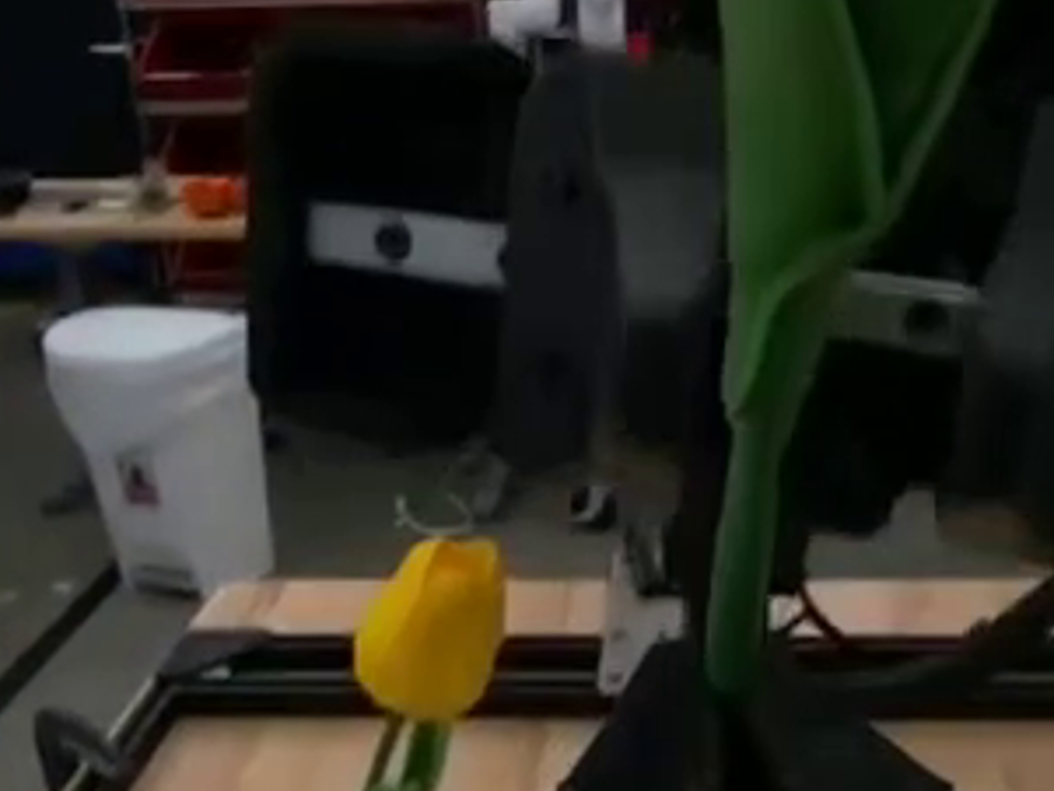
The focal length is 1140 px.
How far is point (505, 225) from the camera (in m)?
0.180
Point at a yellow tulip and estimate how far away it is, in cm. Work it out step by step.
Position in the image: (428, 638)
Opposite edges: (428, 540), (428, 719)
Size in pixels = 719 - 540 = 179 px
Physical size ≈ 4.2 cm
Depth = focal length * physical size / size in pixels = 1140 * 4.2 / 179 = 26.7 cm
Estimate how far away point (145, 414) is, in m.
2.277
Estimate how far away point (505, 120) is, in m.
0.176
